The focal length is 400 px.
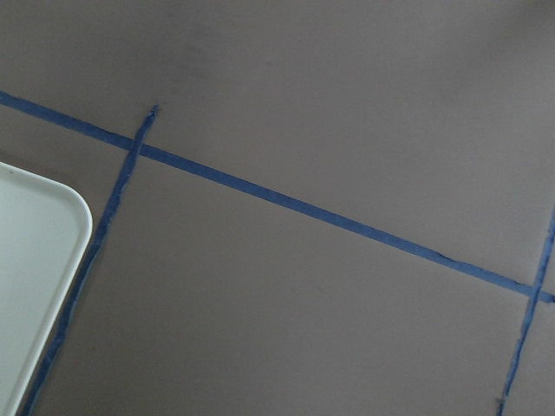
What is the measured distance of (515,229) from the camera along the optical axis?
0.395 metres

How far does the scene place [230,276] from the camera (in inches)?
13.54

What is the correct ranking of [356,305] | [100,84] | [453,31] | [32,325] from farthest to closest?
[453,31] > [356,305] > [100,84] > [32,325]

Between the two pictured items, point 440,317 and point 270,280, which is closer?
point 270,280

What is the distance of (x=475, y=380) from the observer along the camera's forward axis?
381 millimetres

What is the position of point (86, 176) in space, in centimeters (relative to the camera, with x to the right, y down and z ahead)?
(-15.5, -2.8, 32.6)

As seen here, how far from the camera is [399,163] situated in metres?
0.375

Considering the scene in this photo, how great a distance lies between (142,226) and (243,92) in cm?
14.3

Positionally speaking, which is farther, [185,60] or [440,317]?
[440,317]

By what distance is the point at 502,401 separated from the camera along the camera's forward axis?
385 millimetres

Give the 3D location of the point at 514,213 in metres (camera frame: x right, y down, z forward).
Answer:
(0.232, 0.003, 0.395)

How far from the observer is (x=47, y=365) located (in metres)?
0.315

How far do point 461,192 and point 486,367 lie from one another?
16.8 cm

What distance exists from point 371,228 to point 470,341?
0.146m

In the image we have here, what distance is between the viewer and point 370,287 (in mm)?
366

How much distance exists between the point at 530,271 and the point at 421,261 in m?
0.118

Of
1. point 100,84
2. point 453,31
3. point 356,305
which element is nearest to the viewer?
point 100,84

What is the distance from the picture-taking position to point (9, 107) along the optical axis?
0.318 metres

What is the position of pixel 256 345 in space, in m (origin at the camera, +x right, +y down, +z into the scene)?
(-0.019, 0.116, 0.346)

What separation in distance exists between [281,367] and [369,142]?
8.50 inches

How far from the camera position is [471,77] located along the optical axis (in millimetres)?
392

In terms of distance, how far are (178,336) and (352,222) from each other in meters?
0.180

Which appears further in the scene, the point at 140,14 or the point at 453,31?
the point at 453,31
